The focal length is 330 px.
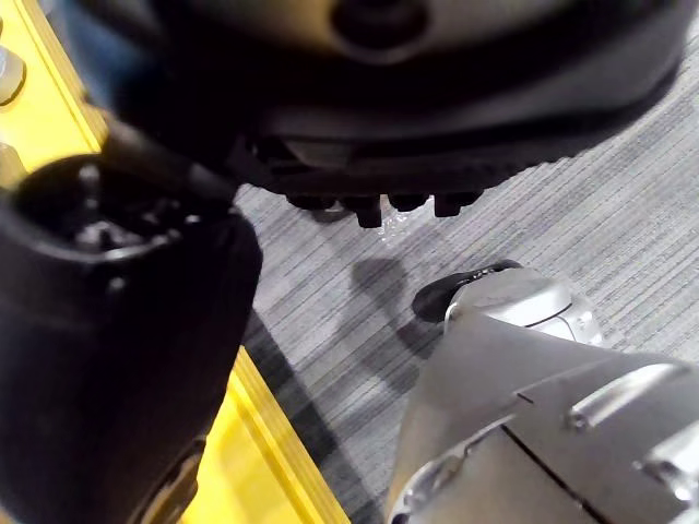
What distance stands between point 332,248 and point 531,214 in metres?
0.361

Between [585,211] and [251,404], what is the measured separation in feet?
1.992

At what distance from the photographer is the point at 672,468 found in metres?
0.079

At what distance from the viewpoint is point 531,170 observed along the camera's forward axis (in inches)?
22.69

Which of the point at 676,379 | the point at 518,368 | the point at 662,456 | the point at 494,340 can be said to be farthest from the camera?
the point at 494,340

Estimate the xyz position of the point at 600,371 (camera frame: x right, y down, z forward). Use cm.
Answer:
(8.8, 3.7, 11.9)

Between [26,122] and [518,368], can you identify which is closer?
[518,368]

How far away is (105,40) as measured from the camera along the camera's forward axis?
38 millimetres

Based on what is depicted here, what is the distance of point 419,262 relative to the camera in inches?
23.98

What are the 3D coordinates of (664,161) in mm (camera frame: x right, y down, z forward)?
(511, -179, 540)

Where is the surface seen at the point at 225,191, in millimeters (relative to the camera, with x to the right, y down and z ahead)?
(-24, -14, 62)

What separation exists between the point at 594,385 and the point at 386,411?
1.802 ft

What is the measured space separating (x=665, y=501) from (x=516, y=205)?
57.2cm

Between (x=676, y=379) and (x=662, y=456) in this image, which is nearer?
(x=662, y=456)

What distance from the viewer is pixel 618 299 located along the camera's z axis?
0.546 metres

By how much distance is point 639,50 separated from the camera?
0.043 meters

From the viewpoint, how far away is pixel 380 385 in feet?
2.026

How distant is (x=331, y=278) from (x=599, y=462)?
1.851ft

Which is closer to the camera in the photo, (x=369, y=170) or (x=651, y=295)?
(x=369, y=170)

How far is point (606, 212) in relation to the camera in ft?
1.813

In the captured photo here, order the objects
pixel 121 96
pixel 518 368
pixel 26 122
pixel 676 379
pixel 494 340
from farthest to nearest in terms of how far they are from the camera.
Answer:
1. pixel 26 122
2. pixel 494 340
3. pixel 518 368
4. pixel 676 379
5. pixel 121 96

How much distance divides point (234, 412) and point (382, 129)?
0.470 m

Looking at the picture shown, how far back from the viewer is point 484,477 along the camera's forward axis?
0.111 meters
